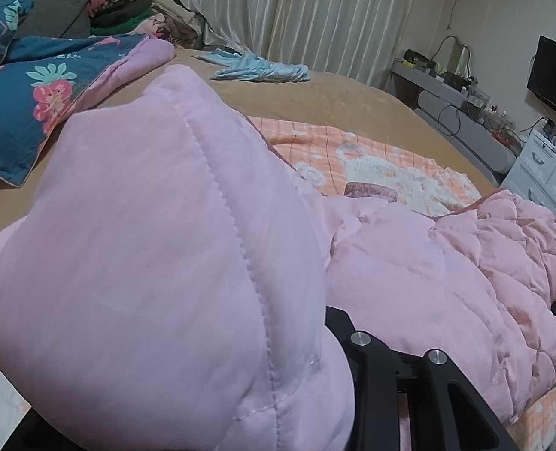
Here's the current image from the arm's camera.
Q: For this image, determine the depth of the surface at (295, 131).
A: 58.5 cm
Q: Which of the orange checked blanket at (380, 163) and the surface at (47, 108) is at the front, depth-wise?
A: the surface at (47, 108)
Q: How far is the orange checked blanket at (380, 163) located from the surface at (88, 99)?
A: 71.9 cm
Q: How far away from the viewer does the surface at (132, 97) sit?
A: 62.0 cm
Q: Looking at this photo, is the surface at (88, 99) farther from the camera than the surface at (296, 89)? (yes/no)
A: no
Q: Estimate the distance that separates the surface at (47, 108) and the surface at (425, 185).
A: 83.1 cm
